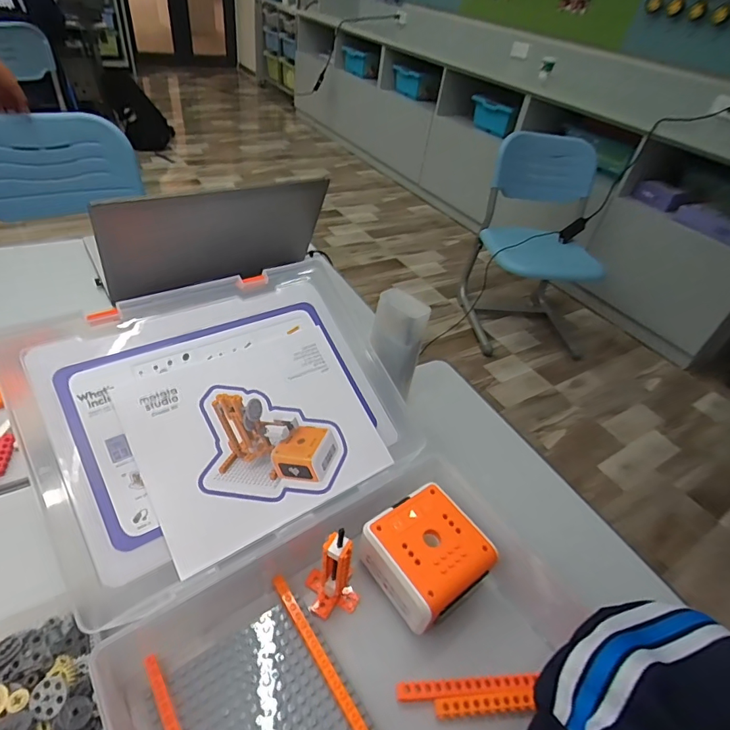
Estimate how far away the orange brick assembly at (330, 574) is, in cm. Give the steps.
Opposite edges: (340, 528), (349, 613)
Physical size ≈ 6.9 cm
Size in the image = √((349 − 340)² + (613 − 528)²) = 85 px
Focal length ≈ 440 px
Depth = focal length × physical size ÷ size in the image = 440 × 6.9 ÷ 85 = 35.7 cm
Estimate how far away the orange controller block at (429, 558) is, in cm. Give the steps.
Opposite edges: (383, 511), (461, 599)
Physical size ≈ 10.2 cm
Size in the image = √((461 − 383)² + (599 − 511)²) = 118 px
Depth = focal length × physical size ÷ size in the image = 440 × 10.2 ÷ 118 = 38.0 cm
